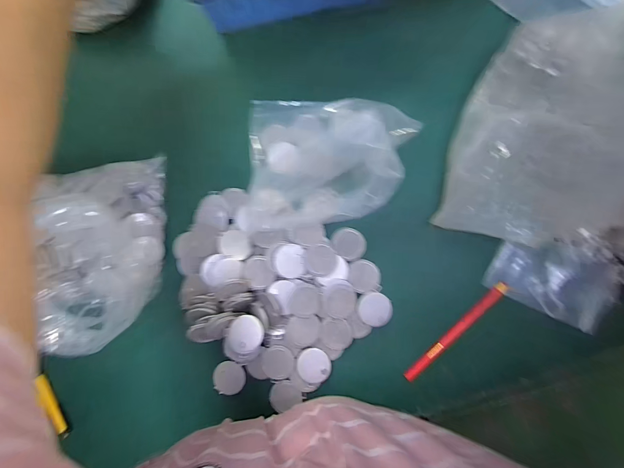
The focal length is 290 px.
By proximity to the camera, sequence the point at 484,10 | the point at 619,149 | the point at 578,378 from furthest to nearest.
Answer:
the point at 484,10 > the point at 578,378 > the point at 619,149

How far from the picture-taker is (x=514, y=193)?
0.32 meters

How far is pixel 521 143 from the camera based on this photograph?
0.32 metres

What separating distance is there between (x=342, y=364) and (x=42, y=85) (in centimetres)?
38.0

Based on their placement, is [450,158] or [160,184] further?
[160,184]

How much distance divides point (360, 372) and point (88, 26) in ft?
1.89

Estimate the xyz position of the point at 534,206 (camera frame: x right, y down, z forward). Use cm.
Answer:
(24.5, -3.0, 31.9)

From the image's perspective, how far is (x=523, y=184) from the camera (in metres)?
0.32

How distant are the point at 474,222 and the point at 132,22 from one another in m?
0.54

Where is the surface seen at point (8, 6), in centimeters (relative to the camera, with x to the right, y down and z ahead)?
(-17.5, -13.1, 16.8)

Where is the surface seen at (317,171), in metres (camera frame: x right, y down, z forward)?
(0.007, -0.073, 0.339)

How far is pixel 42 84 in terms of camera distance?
184 millimetres

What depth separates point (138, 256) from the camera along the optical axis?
0.37 metres

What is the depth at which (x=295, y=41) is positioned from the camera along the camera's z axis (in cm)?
40.9

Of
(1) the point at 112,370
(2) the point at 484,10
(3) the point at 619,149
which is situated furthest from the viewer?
(1) the point at 112,370

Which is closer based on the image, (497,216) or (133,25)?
(497,216)

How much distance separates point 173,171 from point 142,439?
36.2 centimetres

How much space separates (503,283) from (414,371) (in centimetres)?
14.6

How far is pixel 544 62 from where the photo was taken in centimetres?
31.0

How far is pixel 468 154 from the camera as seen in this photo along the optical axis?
0.33 m

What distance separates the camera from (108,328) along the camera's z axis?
1.180 ft

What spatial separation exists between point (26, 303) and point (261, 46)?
1.318ft
